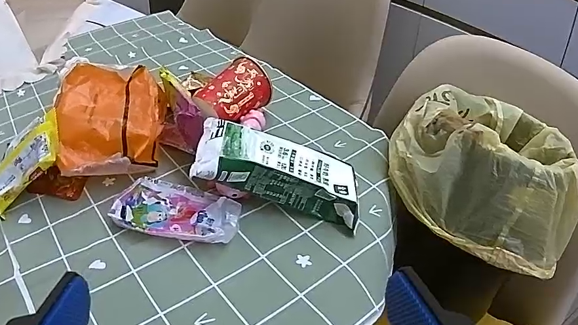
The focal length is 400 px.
Prompt: Does the yellow snack packet at pixel (23, 166) appear somewhere other than right of the photo's centre?
Response: yes

Prompt: If the robot visits the red paper cup at pixel (236, 88) first and then the yellow snack packet at pixel (23, 166), which way does it travel between them, right or left?
Response: left

Prompt: With a dark bar growing down from the image's top, would the colourful plastic wrapper at pixel (174, 215) stay uncovered longer than the yellow snack packet at pixel (23, 166)?
Response: yes

Prompt: If every pixel's y were replaced by height minus y, which side would the crumpled orange bag at pixel (109, 119) land on, left or right?
Response: left

